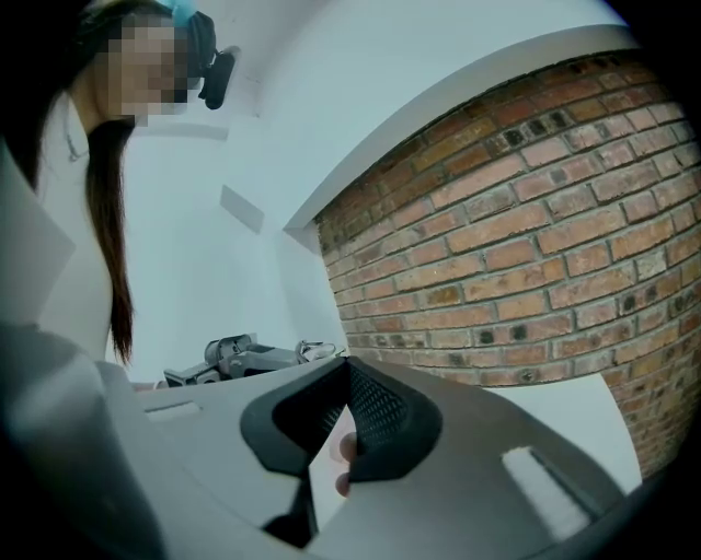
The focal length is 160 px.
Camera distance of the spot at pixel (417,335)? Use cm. ~45.1 centimetres
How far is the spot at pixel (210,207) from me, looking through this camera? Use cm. ~51.6 centimetres
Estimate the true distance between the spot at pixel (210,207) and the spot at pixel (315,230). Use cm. ~46.4 centimetres
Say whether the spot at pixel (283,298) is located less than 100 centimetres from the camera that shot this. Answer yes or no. Yes
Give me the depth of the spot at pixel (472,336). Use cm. ~34.4 centimetres
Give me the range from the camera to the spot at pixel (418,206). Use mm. ~408 millimetres
